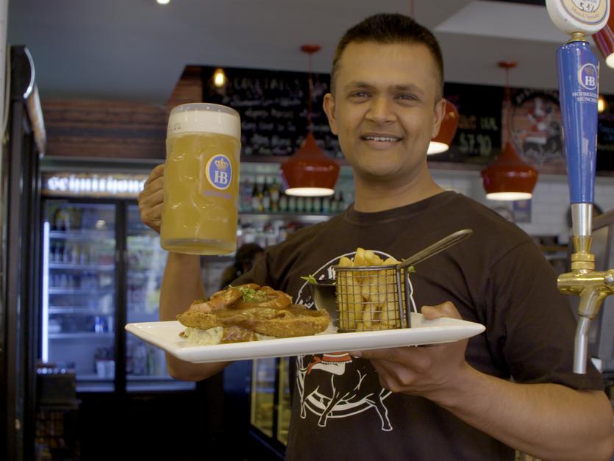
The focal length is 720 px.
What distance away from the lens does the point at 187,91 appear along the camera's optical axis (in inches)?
256

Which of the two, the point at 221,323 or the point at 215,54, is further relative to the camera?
the point at 215,54

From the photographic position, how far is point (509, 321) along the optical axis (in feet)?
4.26

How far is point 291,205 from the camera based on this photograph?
7.52 meters

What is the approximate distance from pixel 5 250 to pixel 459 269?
2583 millimetres

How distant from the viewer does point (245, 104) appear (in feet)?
21.3

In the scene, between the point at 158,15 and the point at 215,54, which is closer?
the point at 158,15

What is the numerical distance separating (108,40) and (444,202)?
408 cm

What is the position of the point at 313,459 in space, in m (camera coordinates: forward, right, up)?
(1.43, 0.01, -0.46)

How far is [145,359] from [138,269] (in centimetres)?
95

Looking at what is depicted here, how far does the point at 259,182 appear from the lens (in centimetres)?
760

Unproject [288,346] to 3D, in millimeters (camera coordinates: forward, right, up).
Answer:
(923, -24, -150)

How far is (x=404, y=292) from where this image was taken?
109 cm

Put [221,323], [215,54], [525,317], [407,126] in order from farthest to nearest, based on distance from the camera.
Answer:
[215,54] > [407,126] > [525,317] > [221,323]

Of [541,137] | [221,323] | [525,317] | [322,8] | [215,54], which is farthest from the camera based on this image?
[541,137]

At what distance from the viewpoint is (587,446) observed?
1.24 meters

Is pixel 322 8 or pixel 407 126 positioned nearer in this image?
pixel 407 126

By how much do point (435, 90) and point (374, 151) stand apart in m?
0.22

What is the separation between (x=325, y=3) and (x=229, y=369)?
2.67 metres

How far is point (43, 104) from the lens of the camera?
263 inches

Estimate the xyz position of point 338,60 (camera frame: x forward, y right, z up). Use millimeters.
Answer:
(1654, 73, 389)

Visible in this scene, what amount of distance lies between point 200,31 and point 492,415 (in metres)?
4.33

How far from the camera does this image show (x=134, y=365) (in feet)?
24.6
